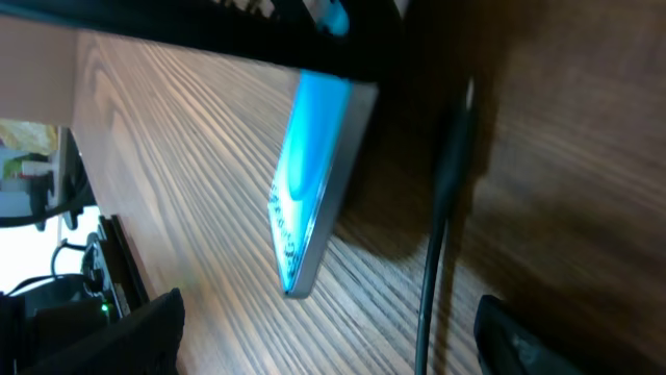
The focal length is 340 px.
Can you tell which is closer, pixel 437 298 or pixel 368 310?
pixel 437 298

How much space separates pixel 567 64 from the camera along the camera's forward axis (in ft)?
0.273

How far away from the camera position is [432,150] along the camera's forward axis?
0.110 metres

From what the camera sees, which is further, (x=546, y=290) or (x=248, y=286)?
(x=248, y=286)

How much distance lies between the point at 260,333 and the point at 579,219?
0.540 ft

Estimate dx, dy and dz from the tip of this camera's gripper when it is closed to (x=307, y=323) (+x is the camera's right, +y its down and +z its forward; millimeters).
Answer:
(-10, 30, 64)

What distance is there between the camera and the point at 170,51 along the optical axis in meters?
0.279

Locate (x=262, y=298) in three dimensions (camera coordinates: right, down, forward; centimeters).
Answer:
(-3.7, 6.2, 18.7)

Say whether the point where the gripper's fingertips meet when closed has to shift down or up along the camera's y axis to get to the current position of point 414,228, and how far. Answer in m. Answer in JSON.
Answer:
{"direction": "up", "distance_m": 0.020}

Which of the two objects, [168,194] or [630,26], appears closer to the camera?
[630,26]

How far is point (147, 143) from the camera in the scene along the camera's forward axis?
1.081 feet

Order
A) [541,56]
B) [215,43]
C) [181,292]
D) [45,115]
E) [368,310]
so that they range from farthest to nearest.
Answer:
[45,115] → [181,292] → [368,310] → [541,56] → [215,43]

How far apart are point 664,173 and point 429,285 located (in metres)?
0.065

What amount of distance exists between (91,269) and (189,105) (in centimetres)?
27.7

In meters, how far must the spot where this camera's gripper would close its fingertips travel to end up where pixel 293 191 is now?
0.042

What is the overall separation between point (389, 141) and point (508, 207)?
46mm

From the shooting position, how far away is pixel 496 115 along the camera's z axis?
96mm

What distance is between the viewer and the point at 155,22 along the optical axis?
5.6cm

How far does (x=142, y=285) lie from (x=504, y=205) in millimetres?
367

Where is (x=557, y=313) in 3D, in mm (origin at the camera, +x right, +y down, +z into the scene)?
(59, 33, 86)

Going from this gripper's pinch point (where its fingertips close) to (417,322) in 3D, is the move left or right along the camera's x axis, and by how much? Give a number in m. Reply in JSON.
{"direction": "right", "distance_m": 0.031}

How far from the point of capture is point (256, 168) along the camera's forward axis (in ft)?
0.614

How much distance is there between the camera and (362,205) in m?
0.133

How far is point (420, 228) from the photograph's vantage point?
11.4cm

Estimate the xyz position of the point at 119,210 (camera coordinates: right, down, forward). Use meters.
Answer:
(-0.262, 0.030, 0.417)

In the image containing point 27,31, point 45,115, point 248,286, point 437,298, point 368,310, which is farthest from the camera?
point 45,115

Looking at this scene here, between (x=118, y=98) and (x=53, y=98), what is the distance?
0.366 metres
